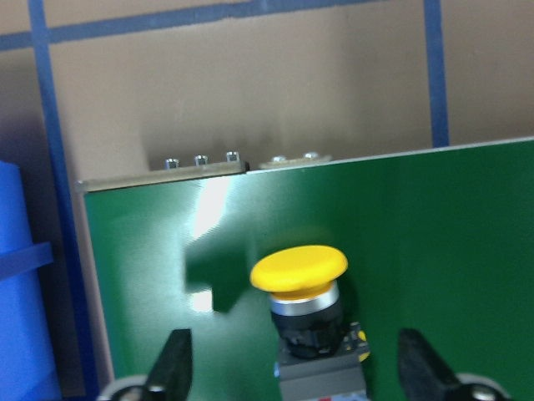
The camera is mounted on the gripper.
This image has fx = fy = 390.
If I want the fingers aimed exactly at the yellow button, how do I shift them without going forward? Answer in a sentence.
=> 1 millimeter to the right and 29 millimeters up should do it.
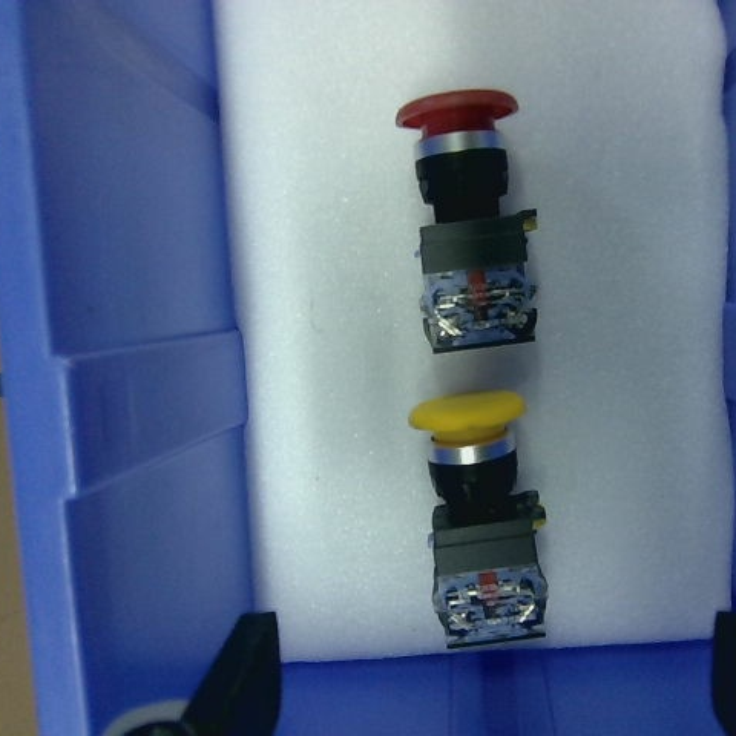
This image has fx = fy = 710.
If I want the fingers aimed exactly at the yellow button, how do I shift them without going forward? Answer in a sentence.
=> 8 millimeters to the left and 35 millimeters up should do it.
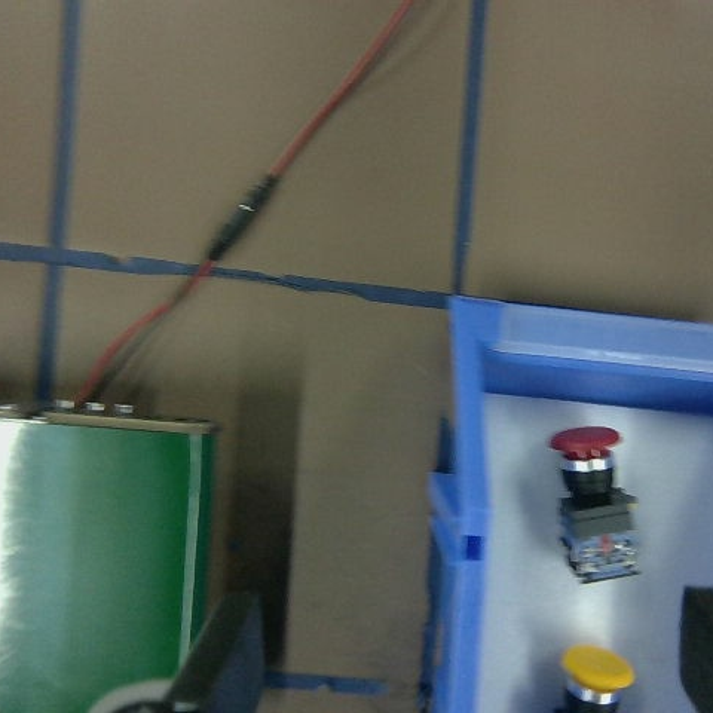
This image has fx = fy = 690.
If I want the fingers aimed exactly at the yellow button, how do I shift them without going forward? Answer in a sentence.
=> 87 millimeters to the right and 137 millimeters down should do it.
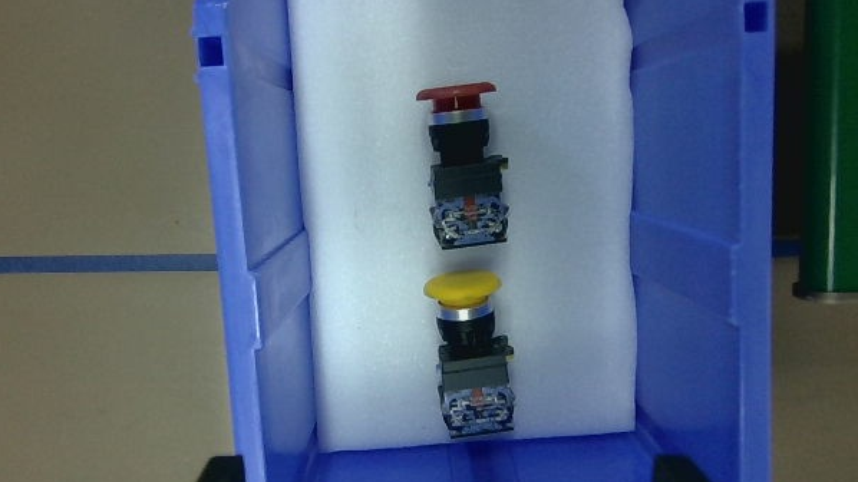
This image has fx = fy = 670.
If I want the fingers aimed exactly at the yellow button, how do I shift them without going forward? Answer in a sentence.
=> 14 millimeters to the right and 8 millimeters up should do it.
